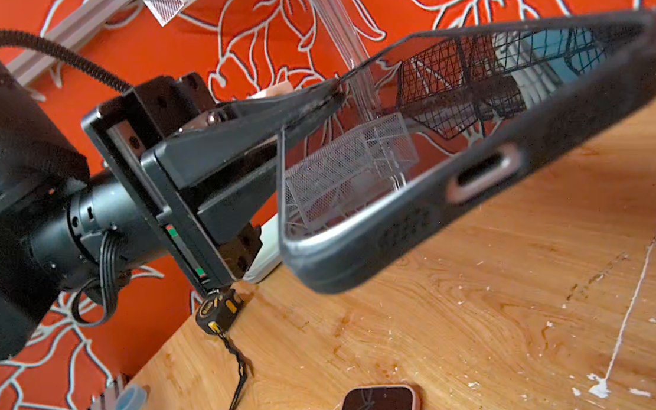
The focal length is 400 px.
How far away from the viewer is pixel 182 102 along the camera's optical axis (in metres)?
0.217

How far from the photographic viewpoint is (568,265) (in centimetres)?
35.1

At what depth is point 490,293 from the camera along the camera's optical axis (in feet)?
1.226

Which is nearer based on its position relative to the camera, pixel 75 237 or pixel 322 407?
pixel 75 237

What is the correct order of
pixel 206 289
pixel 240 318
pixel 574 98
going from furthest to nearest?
pixel 240 318
pixel 206 289
pixel 574 98

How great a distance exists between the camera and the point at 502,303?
1.173 feet

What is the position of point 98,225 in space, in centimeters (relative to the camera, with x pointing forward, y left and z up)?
(21.0, 12.6, -1.1)

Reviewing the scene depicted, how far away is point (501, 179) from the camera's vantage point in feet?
0.213

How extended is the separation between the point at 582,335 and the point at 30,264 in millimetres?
378

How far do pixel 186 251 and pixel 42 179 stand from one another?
96 millimetres

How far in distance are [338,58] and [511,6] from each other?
14.51 inches

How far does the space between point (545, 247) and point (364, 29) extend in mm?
586

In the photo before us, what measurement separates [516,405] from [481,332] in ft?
0.225

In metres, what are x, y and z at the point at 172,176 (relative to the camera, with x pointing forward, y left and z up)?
(0.177, 0.071, 0.011)

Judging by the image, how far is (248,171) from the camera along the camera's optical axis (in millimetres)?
194

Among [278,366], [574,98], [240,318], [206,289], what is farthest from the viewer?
[240,318]

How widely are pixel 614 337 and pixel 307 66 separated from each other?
0.694 metres

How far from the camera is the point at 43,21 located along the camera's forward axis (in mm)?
583

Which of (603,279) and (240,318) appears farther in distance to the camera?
(240,318)

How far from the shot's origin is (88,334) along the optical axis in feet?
2.136

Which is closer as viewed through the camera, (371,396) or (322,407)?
(371,396)

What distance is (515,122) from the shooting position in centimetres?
6.5

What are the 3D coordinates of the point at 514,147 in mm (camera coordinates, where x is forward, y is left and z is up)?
(63, -28, 8)
